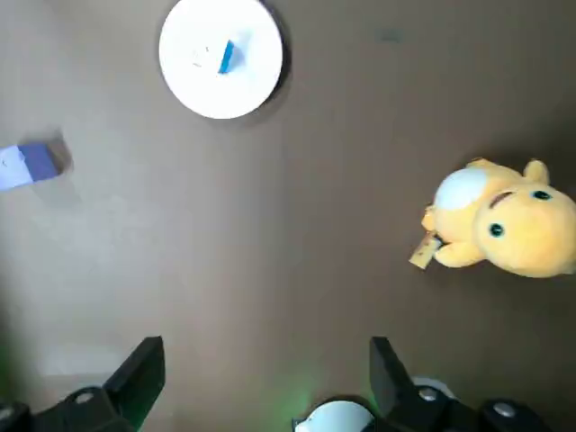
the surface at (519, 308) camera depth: 64.6 cm
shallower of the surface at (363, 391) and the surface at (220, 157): the surface at (220, 157)
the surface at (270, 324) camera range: 66.6 cm
